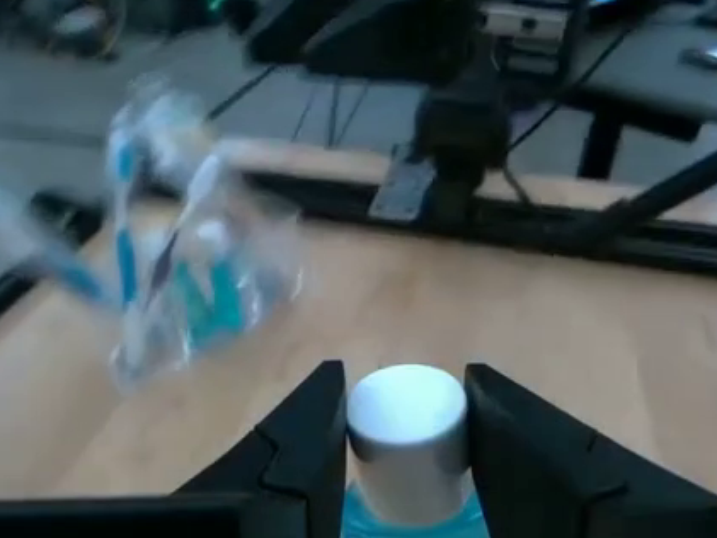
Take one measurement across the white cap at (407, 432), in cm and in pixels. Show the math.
Real size: about 3.0 cm
Endpoints: (404, 365), (413, 524)
Size in the image = sqrt((413 - 404)^2 + (524 - 365)^2) = 159 px
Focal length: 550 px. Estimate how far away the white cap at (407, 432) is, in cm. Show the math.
Depth = focal length * real size / size in the image = 550 * 3.0 / 159 = 10.4 cm
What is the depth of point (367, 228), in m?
0.59
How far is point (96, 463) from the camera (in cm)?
36.2
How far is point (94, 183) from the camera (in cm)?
239.9
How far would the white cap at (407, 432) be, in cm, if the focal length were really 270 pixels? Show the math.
Depth = focal length * real size / size in the image = 270 * 3.0 / 159 = 5.1 cm
